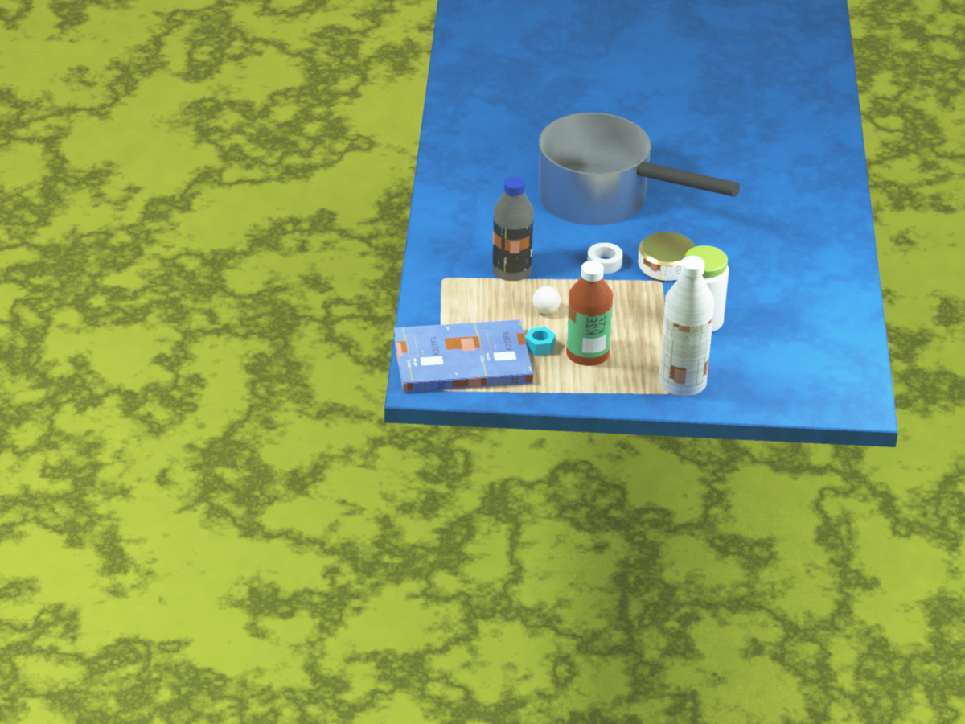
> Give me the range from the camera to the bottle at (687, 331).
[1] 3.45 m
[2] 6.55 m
[1]
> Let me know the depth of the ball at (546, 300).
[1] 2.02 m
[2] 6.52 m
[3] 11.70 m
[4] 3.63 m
[4]
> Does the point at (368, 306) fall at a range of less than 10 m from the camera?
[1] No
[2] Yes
[2]
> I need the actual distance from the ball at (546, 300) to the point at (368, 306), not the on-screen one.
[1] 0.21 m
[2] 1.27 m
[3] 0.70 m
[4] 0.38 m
[2]
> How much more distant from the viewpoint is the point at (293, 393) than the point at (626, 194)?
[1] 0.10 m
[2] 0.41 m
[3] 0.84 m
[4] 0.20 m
[3]
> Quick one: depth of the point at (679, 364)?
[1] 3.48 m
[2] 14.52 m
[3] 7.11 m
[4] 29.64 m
[1]
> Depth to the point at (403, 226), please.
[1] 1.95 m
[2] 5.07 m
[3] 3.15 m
[2]
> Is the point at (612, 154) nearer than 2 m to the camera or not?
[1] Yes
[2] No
[2]
